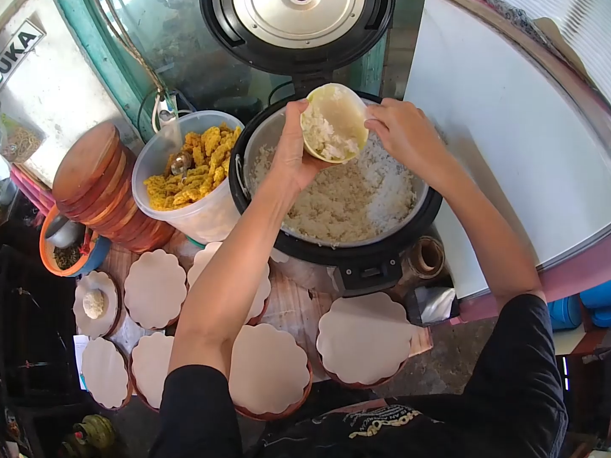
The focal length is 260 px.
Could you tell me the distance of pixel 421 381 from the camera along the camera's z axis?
117.1 cm

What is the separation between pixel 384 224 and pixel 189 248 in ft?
1.88

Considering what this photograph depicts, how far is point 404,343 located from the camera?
1.903ft

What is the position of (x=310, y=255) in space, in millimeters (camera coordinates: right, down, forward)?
(6, 36, 359)

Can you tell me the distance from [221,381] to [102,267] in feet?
1.99

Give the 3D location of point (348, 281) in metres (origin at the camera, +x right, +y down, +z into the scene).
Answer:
(0.060, 0.073, 0.354)

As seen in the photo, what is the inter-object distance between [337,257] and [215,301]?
0.17 metres

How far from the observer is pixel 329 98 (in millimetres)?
338

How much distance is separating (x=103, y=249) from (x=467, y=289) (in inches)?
43.37

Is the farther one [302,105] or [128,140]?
[128,140]

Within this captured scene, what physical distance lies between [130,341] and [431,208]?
2.885ft

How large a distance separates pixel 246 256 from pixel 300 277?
0.35m

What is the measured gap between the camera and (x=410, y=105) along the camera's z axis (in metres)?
0.27

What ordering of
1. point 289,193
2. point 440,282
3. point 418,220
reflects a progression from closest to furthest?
point 289,193 → point 418,220 → point 440,282

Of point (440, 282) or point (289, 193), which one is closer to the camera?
point (289, 193)

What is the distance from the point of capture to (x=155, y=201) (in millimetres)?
525

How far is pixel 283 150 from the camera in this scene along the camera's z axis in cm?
30.9

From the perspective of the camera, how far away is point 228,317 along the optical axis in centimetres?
26.7

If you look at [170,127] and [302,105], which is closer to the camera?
[302,105]

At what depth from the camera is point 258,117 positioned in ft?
1.55

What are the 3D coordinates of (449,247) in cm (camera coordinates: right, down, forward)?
(33.6, 4.0, 54.1)

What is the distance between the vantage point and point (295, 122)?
0.998 feet

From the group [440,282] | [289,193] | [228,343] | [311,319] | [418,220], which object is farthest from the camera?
[311,319]
